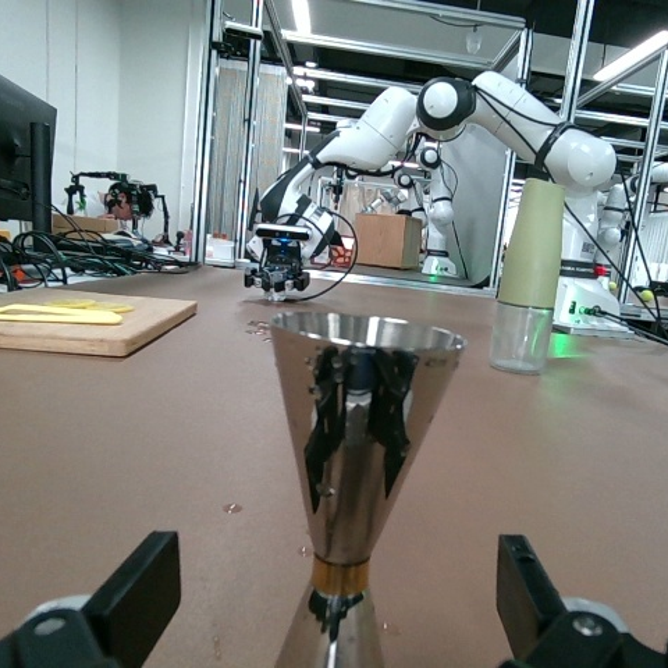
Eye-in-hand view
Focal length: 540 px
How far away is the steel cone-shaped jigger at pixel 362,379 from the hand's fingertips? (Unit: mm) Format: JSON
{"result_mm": 76}

